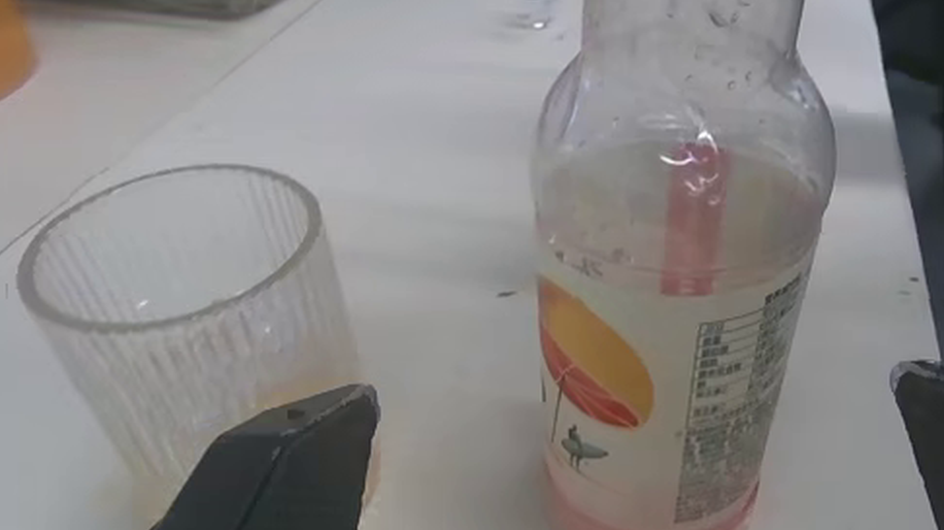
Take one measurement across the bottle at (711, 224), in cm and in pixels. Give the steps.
Real size ≈ 5.6 cm
Endpoints: (537, 224), (820, 224)
Size in the image = 820 - 537 = 283 px
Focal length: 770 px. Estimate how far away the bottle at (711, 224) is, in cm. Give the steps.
Distance = focal length · real size / size in the image = 770 · 5.6 / 283 = 15.2 cm
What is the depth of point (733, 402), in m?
0.17
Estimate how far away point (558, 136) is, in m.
0.15
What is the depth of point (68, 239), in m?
0.19
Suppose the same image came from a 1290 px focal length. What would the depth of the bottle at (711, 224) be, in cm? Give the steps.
Distance = focal length · real size / size in the image = 1290 · 5.6 / 283 = 25.5 cm
